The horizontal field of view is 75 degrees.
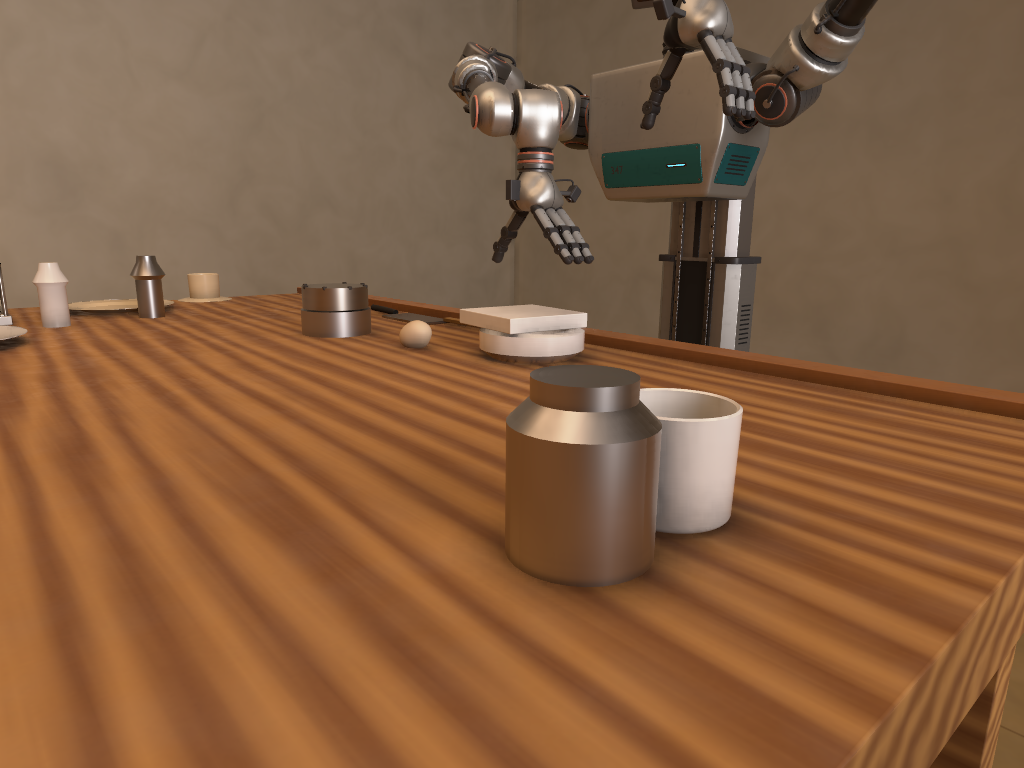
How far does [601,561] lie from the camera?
1.319 ft

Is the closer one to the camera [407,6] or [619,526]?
[619,526]

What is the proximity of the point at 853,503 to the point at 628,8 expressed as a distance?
6.309 metres

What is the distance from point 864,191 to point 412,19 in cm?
414.9

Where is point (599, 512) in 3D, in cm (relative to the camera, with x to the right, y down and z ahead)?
(5.1, 7.6, 39.5)

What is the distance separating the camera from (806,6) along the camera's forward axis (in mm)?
4718

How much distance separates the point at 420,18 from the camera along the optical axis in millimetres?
6145

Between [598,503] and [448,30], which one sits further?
[448,30]

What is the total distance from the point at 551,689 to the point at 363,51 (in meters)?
6.443

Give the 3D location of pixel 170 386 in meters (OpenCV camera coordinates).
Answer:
(-0.462, 0.003, 0.907)

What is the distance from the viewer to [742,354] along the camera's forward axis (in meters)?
1.078

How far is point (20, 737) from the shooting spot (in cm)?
28.1

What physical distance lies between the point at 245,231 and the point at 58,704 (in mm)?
5682

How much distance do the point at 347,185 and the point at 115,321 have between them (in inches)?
186.92

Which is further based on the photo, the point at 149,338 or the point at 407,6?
the point at 407,6

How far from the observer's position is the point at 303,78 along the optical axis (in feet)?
18.191

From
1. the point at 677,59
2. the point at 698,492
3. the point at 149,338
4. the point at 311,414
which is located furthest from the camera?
the point at 149,338

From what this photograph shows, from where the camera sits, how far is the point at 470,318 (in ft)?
3.794

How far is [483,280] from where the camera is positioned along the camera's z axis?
7153 mm

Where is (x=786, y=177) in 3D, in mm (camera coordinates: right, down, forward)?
(2041, -1536, 4991)

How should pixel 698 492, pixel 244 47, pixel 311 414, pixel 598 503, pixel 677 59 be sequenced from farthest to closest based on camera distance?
pixel 244 47 → pixel 677 59 → pixel 311 414 → pixel 698 492 → pixel 598 503

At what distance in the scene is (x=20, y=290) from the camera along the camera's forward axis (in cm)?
454.7

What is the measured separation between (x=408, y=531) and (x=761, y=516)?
0.868 feet
